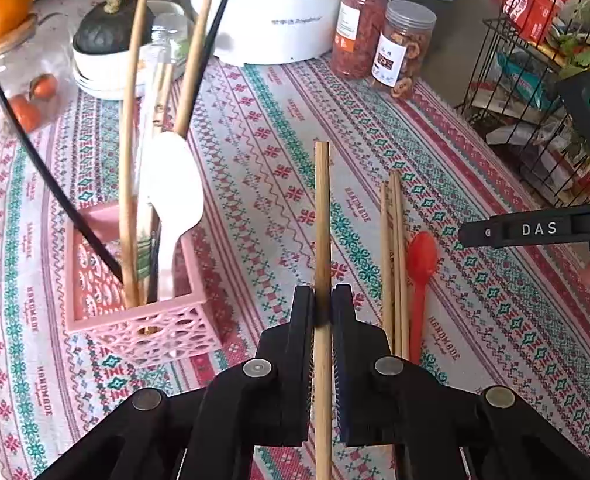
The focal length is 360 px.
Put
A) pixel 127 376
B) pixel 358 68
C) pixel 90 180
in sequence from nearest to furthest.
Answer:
pixel 127 376 < pixel 90 180 < pixel 358 68

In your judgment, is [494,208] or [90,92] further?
[90,92]

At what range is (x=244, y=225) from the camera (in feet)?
1.016

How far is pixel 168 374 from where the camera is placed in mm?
238

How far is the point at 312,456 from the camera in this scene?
214 mm

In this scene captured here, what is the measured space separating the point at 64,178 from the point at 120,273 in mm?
188

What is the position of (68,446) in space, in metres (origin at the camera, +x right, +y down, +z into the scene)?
(-0.172, 0.158, 0.196)

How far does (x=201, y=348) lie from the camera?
0.241 metres

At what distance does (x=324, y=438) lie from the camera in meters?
0.116

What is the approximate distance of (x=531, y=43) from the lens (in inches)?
14.47

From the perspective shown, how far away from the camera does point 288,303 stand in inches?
10.80

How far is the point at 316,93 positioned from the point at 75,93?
33.0cm

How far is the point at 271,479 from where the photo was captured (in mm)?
204

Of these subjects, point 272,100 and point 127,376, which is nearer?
point 127,376

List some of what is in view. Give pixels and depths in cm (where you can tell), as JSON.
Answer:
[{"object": "wooden chopstick", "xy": [322, 220], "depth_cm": 13.8}, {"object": "dark squash", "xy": [109, 38], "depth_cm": 31.9}, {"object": "white spoon", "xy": [173, 191], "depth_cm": 16.8}, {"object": "pink perforated basket", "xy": [140, 325]}, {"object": "red plastic spoon", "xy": [419, 271], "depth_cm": 28.7}]

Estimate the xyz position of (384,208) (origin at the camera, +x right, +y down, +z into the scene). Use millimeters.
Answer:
(82, -29, 321)

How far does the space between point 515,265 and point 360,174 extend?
0.588 feet

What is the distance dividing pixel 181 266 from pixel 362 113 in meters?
0.299
